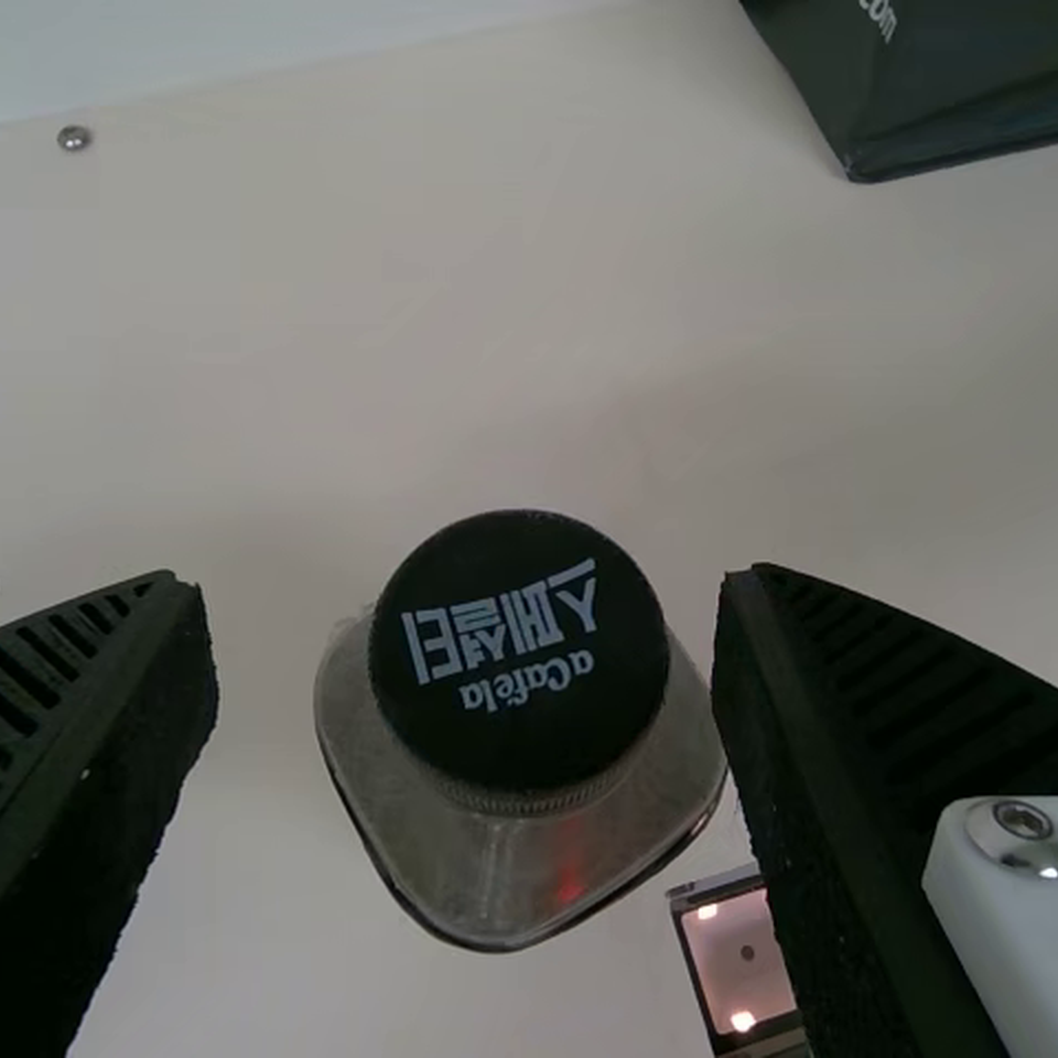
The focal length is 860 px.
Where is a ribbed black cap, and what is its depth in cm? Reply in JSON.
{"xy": [519, 649], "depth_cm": 10.9}
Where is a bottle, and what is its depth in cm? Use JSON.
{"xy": [519, 739], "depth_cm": 10.4}
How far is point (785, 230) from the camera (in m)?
0.353
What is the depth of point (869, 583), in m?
0.290
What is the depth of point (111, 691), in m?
0.094
